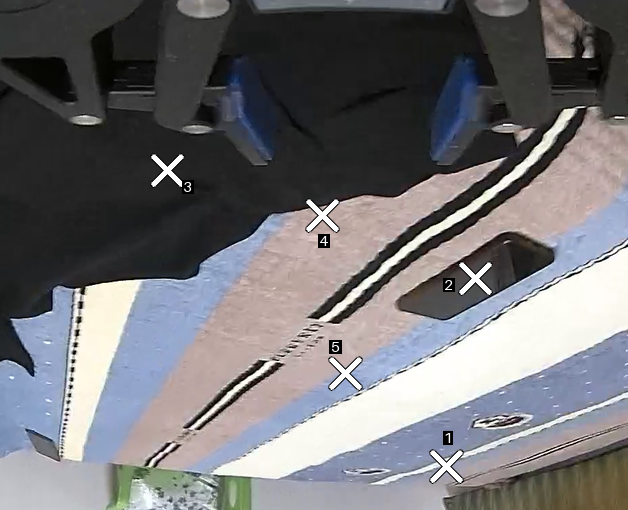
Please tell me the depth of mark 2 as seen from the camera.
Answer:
Somewhere near 18.5 in.
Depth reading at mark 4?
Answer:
Somewhere near 15.4 in.
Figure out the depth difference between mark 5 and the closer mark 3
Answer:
Around 15.6 in, I think.
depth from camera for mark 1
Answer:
I'd estimate 56.3 in.
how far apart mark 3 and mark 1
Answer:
Around 55.7 in, point to point.
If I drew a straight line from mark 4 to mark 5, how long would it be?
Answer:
Approximately 14.8 in.
